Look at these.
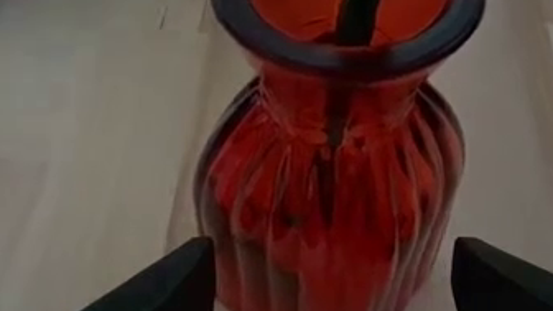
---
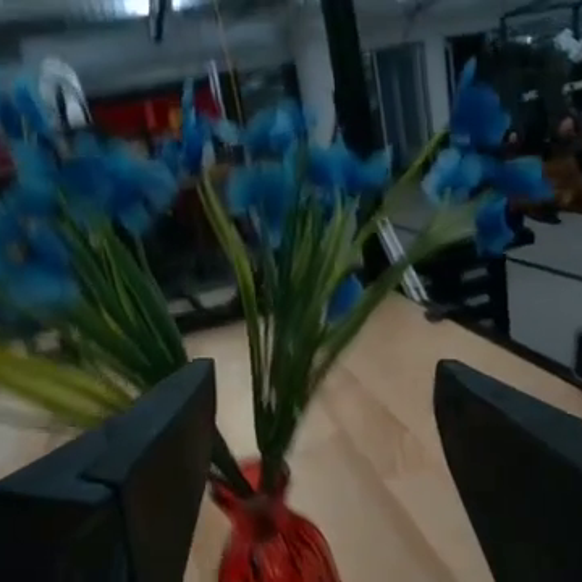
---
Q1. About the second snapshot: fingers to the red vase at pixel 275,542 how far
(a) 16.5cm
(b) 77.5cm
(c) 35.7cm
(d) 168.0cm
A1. a

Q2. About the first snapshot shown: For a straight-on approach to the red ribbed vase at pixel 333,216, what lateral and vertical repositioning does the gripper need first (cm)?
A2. left: 0.2cm, then up: 1.4cm

